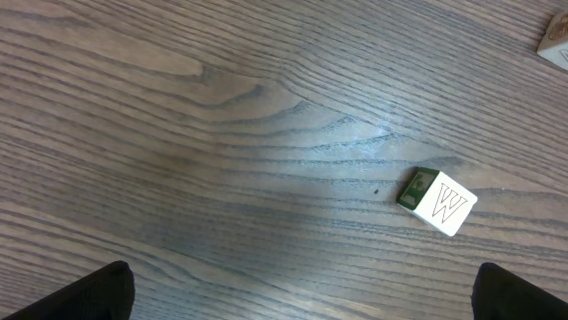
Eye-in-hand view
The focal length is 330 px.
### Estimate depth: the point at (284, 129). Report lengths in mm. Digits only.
215

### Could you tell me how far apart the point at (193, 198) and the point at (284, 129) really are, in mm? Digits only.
74

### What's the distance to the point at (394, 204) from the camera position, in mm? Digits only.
221

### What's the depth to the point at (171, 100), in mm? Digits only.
211

